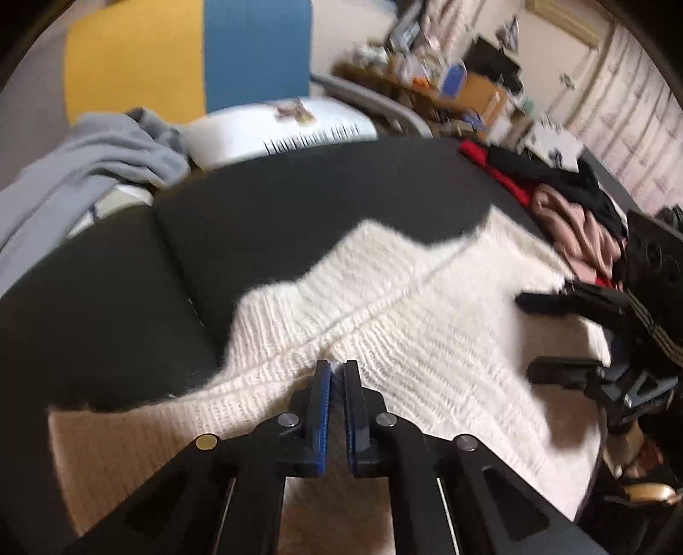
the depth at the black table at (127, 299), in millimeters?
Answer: 142 mm
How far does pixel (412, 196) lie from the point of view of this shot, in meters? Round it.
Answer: 0.27 m
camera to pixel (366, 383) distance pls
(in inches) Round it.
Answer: 5 in
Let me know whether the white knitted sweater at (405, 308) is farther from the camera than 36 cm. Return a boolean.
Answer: False
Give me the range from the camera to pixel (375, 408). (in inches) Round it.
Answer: 3 in
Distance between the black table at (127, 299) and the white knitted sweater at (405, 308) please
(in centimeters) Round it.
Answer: 19 cm
